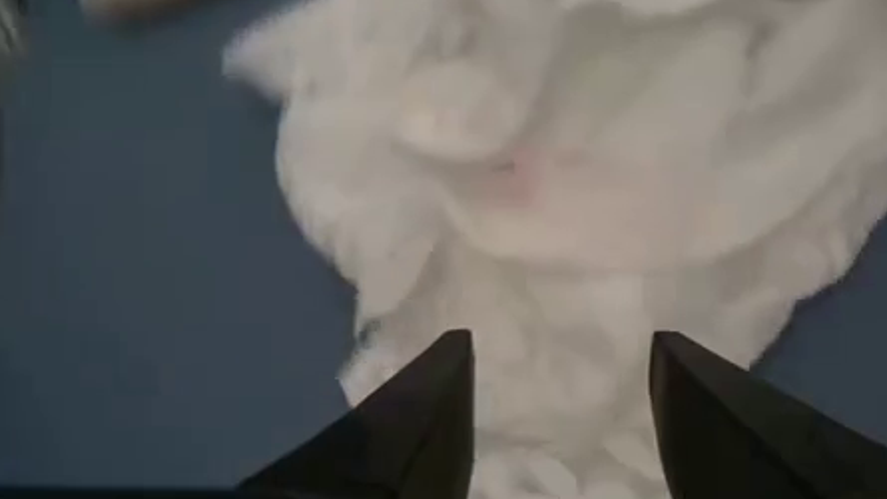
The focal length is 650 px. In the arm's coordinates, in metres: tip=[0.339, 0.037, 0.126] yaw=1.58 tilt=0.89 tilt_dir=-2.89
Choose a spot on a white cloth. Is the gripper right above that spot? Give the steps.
White cloth: pixel (620, 86)
Where the gripper would land: (638, 476)
Offset right in the image ≈ 0.011 m, after correcting for the viewing angle (in raw pixels, the point is left of the landing spot)
Offset up in the image ≈ 0.131 m
Image right, in the arm's axes = (cos(yaw), sin(yaw)) = (cos(1.58), sin(1.58)) = (-0.009, 1.000)
Image up, in the arm's axes = (-sin(yaw), cos(yaw)) = (-1.000, -0.009)
Move = offset right × image right + offset up × image up = 0.011 × (-0.009, 1.000) + 0.131 × (-1.000, -0.009) = (-0.131, 0.010) m
Target = tip + move = (0.339, 0.037) + (-0.131, 0.010) = (0.208, 0.047) m
Distance to move = √((-0.131)² + 0.010²) = 0.131 m
Lined up (within 0.02 m)? 0.131 ≥ 0.02, so no
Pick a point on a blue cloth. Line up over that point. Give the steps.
Blue cloth: pixel (164, 330)
Where the gripper would land: (638, 476)
Offset right in the image ≈ -0.219 m
Offset up in the image ≈ 0.078 m
Image right, in the arm's axes = (cos(yaw), sin(yaw)) = (cos(1.58), sin(1.58)) = (-0.009, 1.000)
Image up, in the arm's axes = (-sin(yaw), cos(yaw)) = (-1.000, -0.009)
Move = offset right × image right + offset up × image up = -0.219 × (-0.009, 1.000) + 0.078 × (-1.000, -0.009) = (-0.076, -0.220) m
Target = tip + move = (0.339, 0.037) + (-0.076, -0.220) = (0.263, -0.183) m
Distance to move = √((-0.076)² + (-0.220)²) = 0.233 m
Lined up already (within 0.02 m)? 0.233 ≥ 0.02, so no
